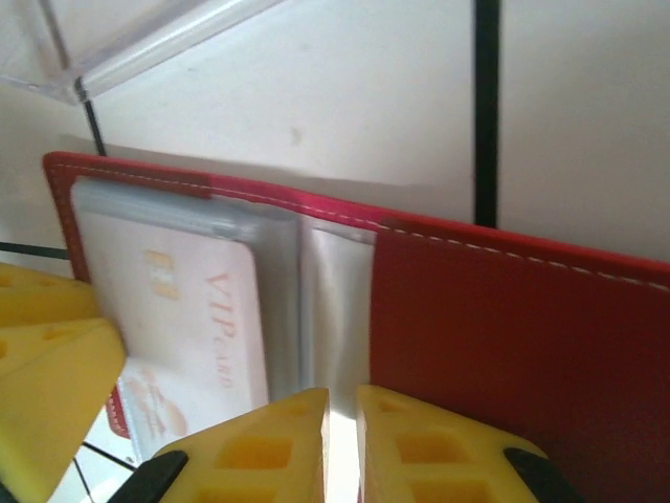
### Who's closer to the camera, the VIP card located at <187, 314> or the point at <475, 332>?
The point at <475, 332>

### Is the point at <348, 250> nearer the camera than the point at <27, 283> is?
Yes

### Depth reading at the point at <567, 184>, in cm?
6.1 centimeters

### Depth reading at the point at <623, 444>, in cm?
6.5 centimeters

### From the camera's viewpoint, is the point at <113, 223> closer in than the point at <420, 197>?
No

